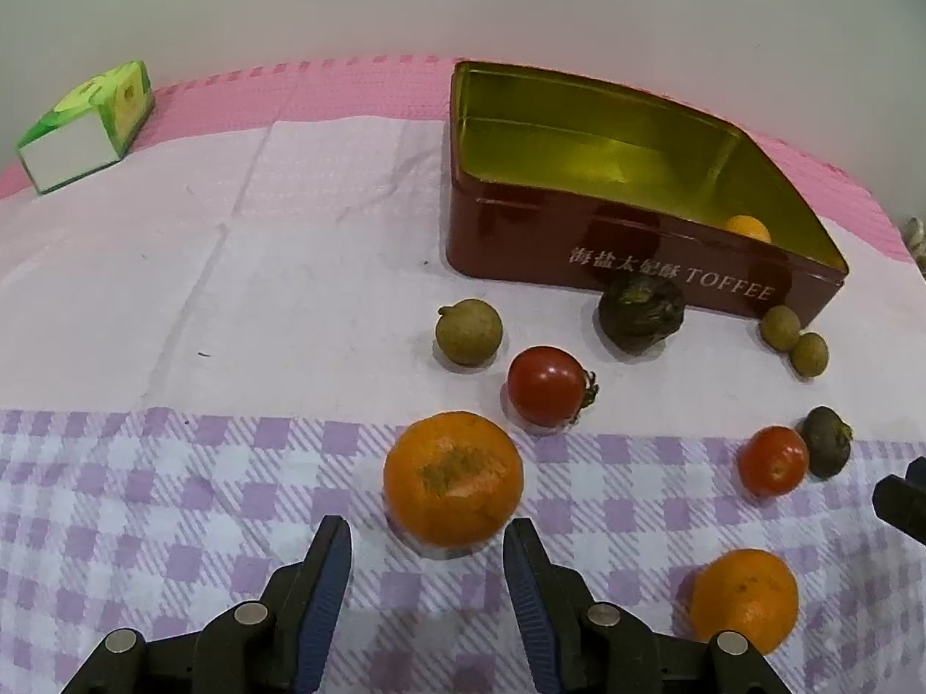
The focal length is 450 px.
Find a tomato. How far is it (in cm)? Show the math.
Location: (548, 385)
Opposite edges: (513, 360), (577, 417)
Span in the image = sqrt((577 - 513)^2 + (417 - 360)^2) = 86 px
Actual span ≈ 3.1 cm
Depth = focal length * actual span / span in the image = 450 * 3.1 / 86 = 16.2 cm
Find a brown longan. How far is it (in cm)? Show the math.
Location: (468, 332)
Opposite edges: (468, 298), (468, 368)
Span in the image = 368 - 298 = 70 px
Actual span ≈ 2.6 cm
Depth = focal length * actual span / span in the image = 450 * 2.6 / 70 = 16.7 cm
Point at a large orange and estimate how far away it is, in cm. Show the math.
Location: (453, 477)
Opposite edges: (383, 481), (524, 481)
Span in the image = 524 - 383 = 141 px
Actual span ≈ 4.1 cm
Depth = focal length * actual span / span in the image = 450 * 4.1 / 141 = 13.1 cm
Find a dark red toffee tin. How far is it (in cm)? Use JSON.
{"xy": [612, 261], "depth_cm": 18.2}
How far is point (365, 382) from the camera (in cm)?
17.1
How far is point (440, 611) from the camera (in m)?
0.133
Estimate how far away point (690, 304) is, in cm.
19.9
